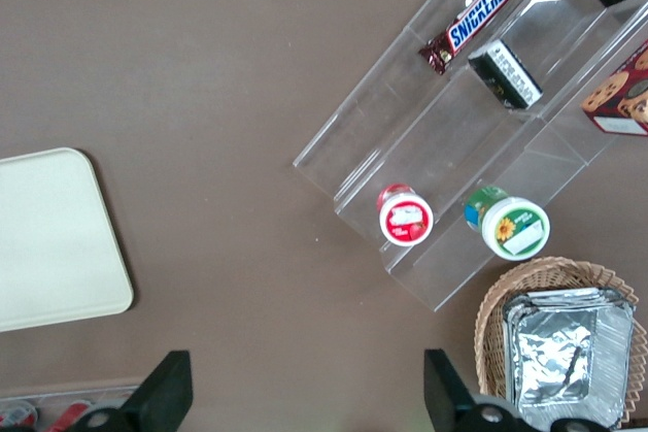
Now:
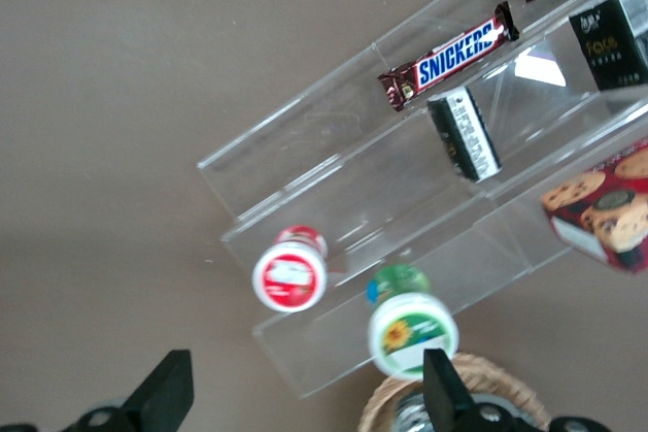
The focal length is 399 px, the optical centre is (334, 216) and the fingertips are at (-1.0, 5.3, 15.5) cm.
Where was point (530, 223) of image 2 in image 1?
[575, 128]
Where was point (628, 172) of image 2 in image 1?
[646, 64]
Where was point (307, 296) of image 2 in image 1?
[423, 229]
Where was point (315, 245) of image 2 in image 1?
[414, 193]
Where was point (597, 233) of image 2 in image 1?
[633, 115]
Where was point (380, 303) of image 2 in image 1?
[484, 213]
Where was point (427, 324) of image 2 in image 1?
[524, 215]
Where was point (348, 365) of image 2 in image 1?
[461, 278]
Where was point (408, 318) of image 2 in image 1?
[510, 215]
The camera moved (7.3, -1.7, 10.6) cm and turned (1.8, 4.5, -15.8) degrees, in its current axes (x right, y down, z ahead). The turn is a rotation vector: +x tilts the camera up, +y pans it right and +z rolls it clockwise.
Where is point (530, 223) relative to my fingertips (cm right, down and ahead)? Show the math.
Same point in image 1: (575, 128)
Lens distortion: small, but the point shifts too little to triangulate reliably
Estimated depth ≈ 32.3 cm
Right of the camera = (x − centre x) × depth ÷ focal length = (530 − 334) × 32.3 ÷ 399 = 15.9 cm
Down from the camera = (y − centre y) × depth ÷ focal length = (223 − 216) × 32.3 ÷ 399 = 0.6 cm
Offset = (right, down, depth) − fingertips = (15.9, 0.6, 32.3) − (-1.0, 5.3, 15.5) = (16.9, -4.7, 16.8) cm
Would the fingertips close on that exact spot? no
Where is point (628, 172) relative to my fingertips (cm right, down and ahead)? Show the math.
Same point in image 1: (646, 64)
Lens distortion: small
Corrected for the turn = (646, 64) rotated by (-1.8, -4.5, 15.8) degrees = (622, 167)
Parallax in x = 622 − 628 = -6 px, too small to triangulate
Estimated depth ≈ 27.0 cm
Right of the camera ≈ 20.2 cm
Down from the camera ≈ -3.0 cm
Offset = (right, down, depth) − fingertips = (20.2, -3.0, 27.0) − (-1.0, 5.3, 15.5) = (21.2, -8.3, 11.5) cm
Would the fingertips close on that exact spot? no
